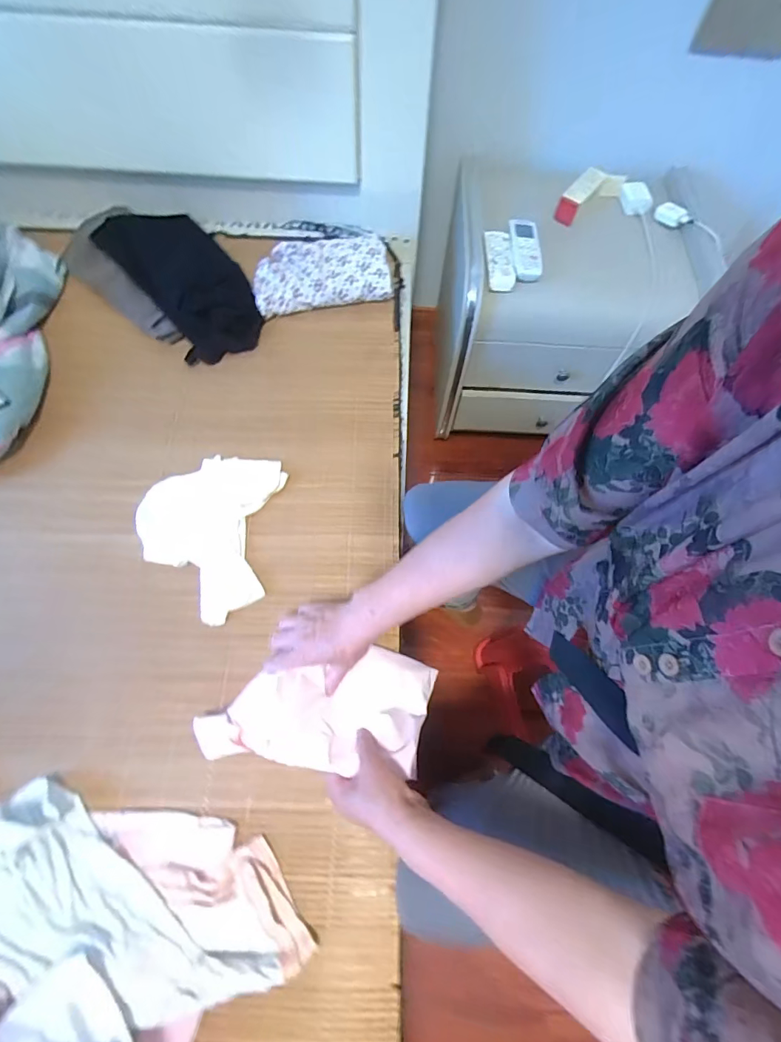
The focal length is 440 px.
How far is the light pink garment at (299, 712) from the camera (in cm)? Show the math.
Opposite edges: (193, 718), (418, 746)
Actual size across the view ≈ 26.3 cm
Apparent size = √((418 - 193)² + (746 - 718)²) = 227 px
Depth = focal length × actual size / apparent size = 440 × 26.3 / 227 = 51.0 cm
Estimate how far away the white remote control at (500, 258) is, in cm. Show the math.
Opposite edges: (497, 231), (503, 293)
Actual size across the view ≈ 11.7 cm
Apparent size = √((503 - 497)² + (293 - 231)²) = 62 px
Depth = focal length × actual size / apparent size = 440 × 11.7 / 62 = 83.0 cm
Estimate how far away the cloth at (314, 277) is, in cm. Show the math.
Opposite edges: (252, 284), (388, 262)
Actual size across the view ≈ 25.6 cm
Apparent size = √((388 - 252)² + (284 - 262)²) = 138 px
Depth = focal length × actual size / apparent size = 440 × 25.6 / 138 = 81.6 cm
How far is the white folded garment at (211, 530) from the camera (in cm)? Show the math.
Opposite edges: (217, 455), (217, 627)
Actual size across the view ≈ 24.5 cm
Apparent size = 627 - 455 = 172 px
Depth = focal length × actual size / apparent size = 440 × 24.5 / 172 = 62.7 cm
